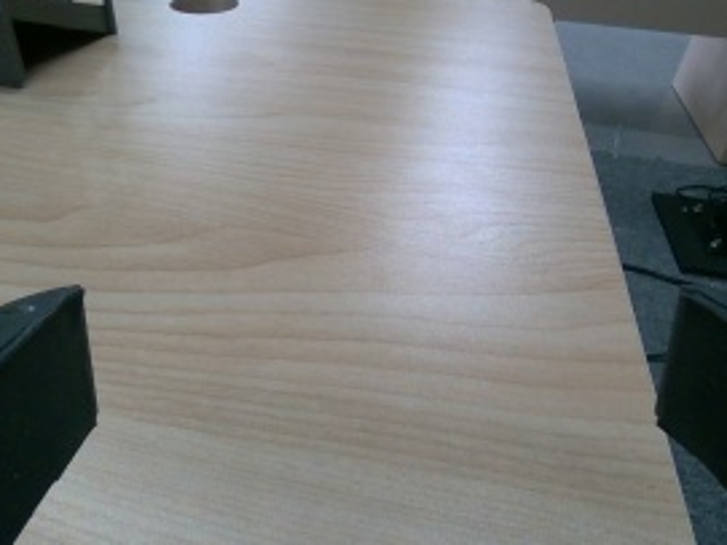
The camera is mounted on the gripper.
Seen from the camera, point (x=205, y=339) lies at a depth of 0.17 metres.
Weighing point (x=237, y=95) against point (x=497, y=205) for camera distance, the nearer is point (x=497, y=205).
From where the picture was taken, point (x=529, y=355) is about 0.18 metres away.
